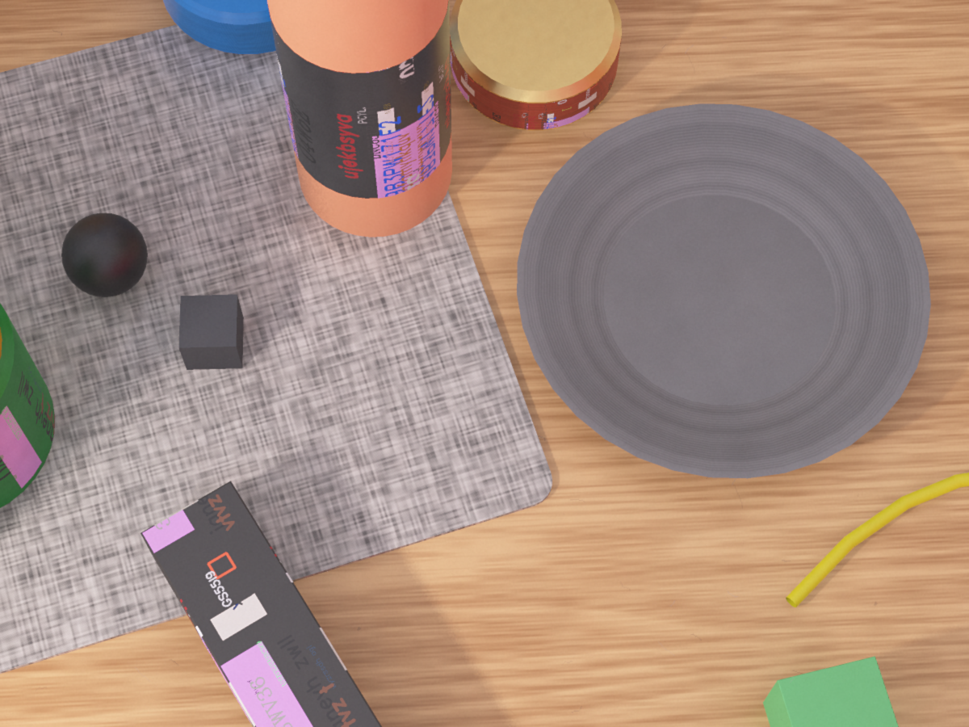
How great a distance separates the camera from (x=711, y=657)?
83.3 centimetres

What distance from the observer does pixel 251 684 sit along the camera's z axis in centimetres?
78.8

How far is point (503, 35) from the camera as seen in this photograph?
91.7cm

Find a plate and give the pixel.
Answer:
(723, 291)

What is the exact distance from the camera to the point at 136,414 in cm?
87.3

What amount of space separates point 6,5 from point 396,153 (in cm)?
25.7

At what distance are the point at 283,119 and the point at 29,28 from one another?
0.143m

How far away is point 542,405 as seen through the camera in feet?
2.884

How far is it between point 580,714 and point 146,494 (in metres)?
0.221

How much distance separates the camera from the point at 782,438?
85.8cm

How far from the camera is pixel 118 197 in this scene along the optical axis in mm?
917

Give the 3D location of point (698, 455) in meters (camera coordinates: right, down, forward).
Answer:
(0.097, 0.042, 0.851)

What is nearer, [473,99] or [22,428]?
[22,428]

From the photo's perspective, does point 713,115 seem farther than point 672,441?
Yes

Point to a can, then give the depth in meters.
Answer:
(534,58), 0.912 meters

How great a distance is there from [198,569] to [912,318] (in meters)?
0.349

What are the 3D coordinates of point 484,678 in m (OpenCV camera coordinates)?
(0.000, 0.140, 0.828)

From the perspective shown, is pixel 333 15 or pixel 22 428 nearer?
pixel 333 15

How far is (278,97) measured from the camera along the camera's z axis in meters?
0.940
